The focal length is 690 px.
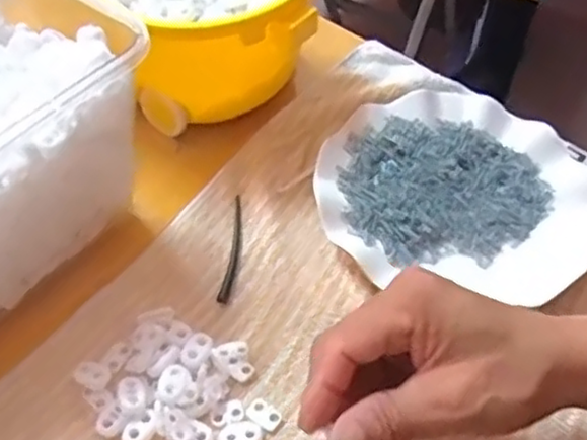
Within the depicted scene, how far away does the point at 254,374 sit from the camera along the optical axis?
1.291 feet

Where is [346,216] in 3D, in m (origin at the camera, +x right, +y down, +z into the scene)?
(0.034, -0.002, 0.447)

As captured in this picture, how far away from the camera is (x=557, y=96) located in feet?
5.13

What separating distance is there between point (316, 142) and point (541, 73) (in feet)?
3.88

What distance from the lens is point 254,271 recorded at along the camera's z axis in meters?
0.44

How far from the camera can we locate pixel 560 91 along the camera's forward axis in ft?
5.10

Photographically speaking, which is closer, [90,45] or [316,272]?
[90,45]

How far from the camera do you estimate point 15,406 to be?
386 millimetres

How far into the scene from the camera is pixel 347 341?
30.5 cm

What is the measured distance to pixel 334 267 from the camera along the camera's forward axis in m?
0.45

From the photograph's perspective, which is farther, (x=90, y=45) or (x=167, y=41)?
(x=167, y=41)

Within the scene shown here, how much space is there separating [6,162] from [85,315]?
4.86 inches

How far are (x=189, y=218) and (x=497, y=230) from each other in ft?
0.67

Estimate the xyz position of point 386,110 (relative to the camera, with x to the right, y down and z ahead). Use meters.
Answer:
(0.068, -0.080, 0.507)

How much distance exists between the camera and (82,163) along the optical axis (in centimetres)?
36.6

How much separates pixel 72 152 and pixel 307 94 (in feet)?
0.80

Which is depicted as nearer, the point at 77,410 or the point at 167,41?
the point at 77,410

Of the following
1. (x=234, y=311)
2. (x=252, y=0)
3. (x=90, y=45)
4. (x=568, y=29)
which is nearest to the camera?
(x=90, y=45)

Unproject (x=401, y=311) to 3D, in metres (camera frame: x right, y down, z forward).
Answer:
(0.047, 0.040, 0.300)

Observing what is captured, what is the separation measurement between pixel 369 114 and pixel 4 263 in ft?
0.87

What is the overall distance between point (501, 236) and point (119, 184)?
246 mm

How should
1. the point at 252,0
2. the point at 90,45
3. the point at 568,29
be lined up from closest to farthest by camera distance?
the point at 90,45, the point at 252,0, the point at 568,29

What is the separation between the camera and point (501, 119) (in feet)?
1.68
